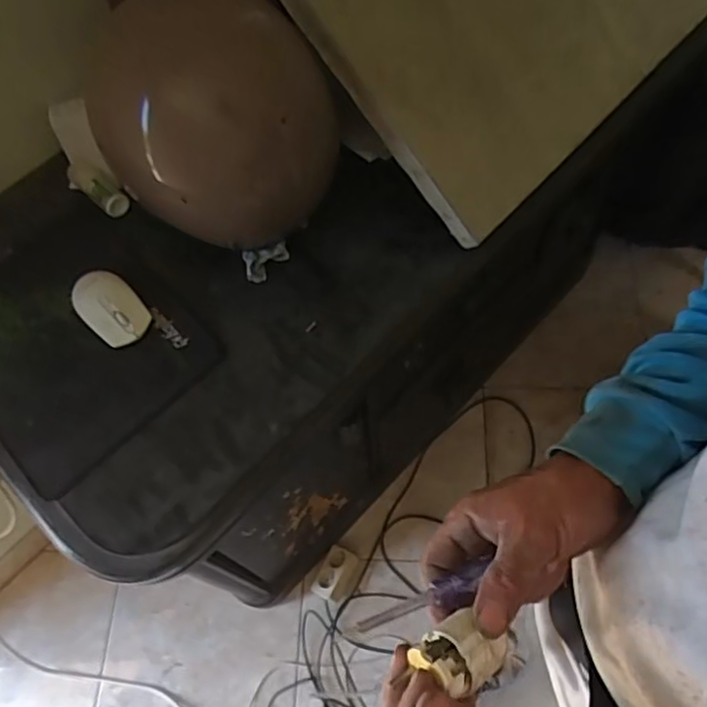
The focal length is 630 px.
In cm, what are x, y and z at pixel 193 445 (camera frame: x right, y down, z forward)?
(-16.1, 9.3, 62.7)

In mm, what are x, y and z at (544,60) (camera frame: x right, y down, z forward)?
(231, -354, 755)

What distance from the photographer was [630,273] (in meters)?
1.592

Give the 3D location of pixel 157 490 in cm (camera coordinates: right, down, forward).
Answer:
(-19.1, 13.4, 61.0)

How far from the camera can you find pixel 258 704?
48.92 inches

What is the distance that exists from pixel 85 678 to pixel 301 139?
1198 mm

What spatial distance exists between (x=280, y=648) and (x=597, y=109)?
1.144 metres

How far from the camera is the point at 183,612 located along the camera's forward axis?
4.397 ft

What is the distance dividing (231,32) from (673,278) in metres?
1.396

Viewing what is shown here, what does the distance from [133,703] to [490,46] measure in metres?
1.333

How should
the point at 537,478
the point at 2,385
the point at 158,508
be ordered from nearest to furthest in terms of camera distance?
the point at 537,478 → the point at 158,508 → the point at 2,385

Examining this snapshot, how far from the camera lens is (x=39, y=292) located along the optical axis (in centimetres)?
70.2

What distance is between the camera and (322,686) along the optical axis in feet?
4.103

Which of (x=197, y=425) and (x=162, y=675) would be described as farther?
(x=162, y=675)

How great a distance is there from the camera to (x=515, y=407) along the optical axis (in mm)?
1500

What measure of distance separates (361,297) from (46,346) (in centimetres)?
34.8

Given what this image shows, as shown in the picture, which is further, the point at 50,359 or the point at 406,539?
the point at 406,539

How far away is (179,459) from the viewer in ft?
2.039

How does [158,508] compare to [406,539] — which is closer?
[158,508]

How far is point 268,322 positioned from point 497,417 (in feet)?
3.102

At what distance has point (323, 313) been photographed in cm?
68.2

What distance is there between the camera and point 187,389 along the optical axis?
653 millimetres

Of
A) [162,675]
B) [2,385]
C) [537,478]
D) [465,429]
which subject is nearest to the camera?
[537,478]
